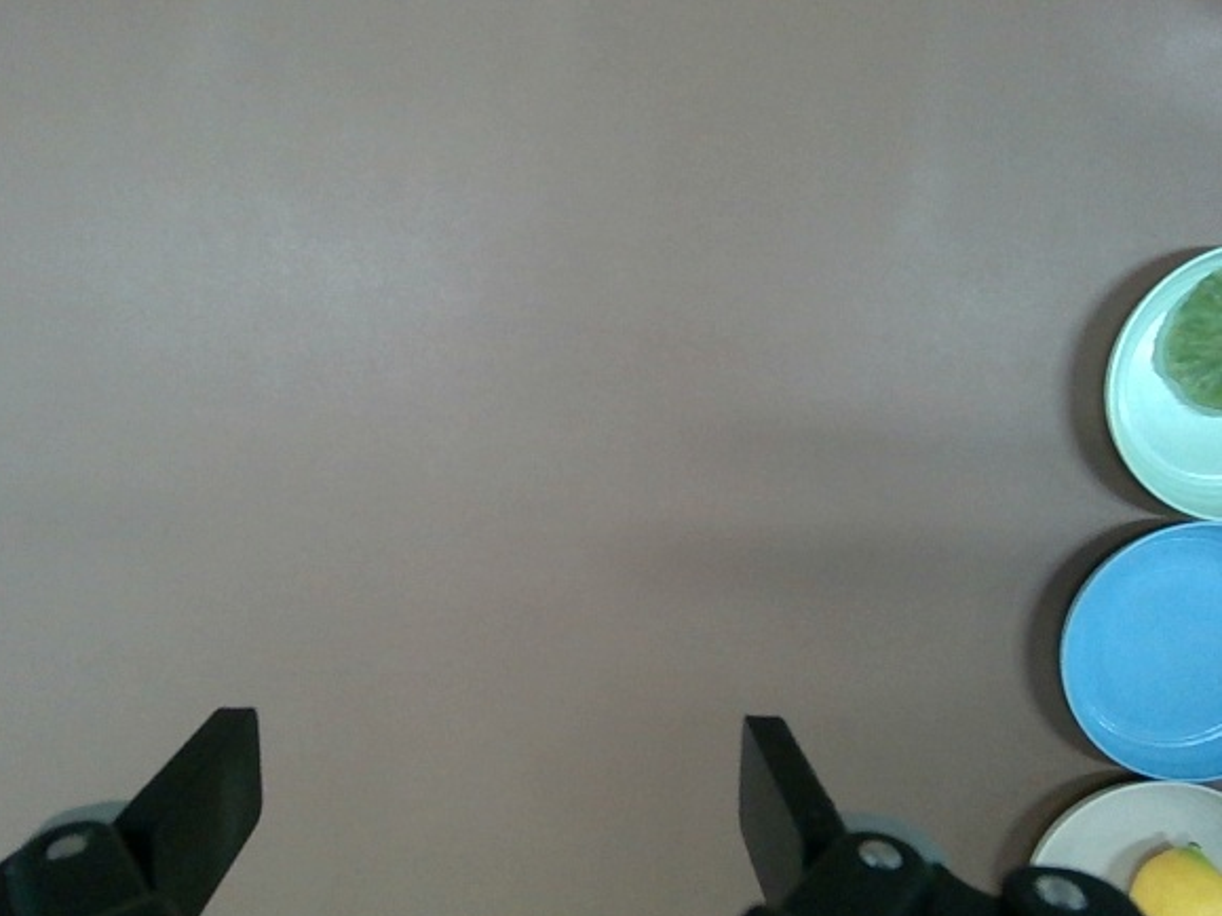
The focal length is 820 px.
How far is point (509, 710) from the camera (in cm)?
63.1
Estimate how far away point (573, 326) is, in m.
0.596
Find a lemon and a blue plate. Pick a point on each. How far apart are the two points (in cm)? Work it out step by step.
Lemon: pixel (1176, 885), depth ~ 60.3 cm
Blue plate: pixel (1144, 621), depth ~ 60.5 cm
Difference across the image ~ 19.5 cm
Depth difference = 60.5 - 60.3 = 0.2 cm
Distance = sqrt(difference across the image**2 + depth difference**2) = sqrt(19.5**2 + 0.2**2) = 19.5 cm
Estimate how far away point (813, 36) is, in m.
0.570
